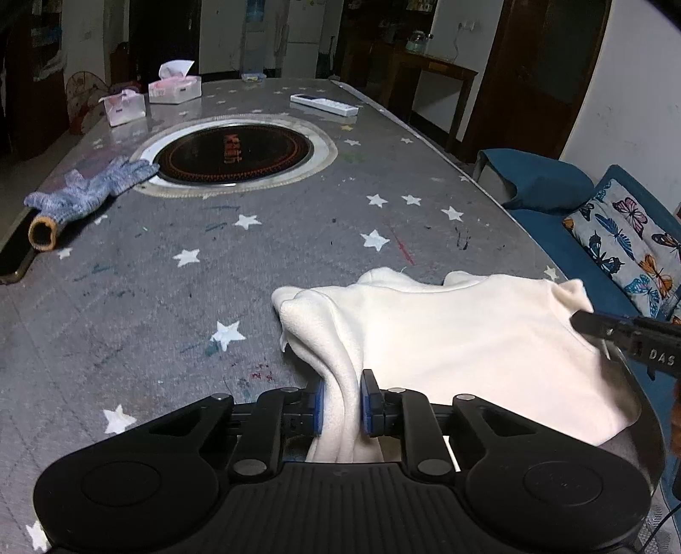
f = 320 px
Input: The point at (249,39) and the point at (330,235): which is further from the camera?
Output: The point at (249,39).
Input: The point at (140,235) and the point at (355,428): which is further from the camera?
Output: The point at (140,235).
Input: The point at (566,176) and the point at (356,379): which is further from the camera?
Output: The point at (566,176).
Input: What depth does the camera see the point at (256,370) at, in centimeters?
Output: 18.4 centimetres.
Input: Could you work out the distance between the point at (140,235) and the point at (256,370), in centimeters?
Output: 18.5 centimetres.
Input: Distance of the point at (356,379) relative to the point at (355,428), in centimeters?
Output: 2.1 centimetres.
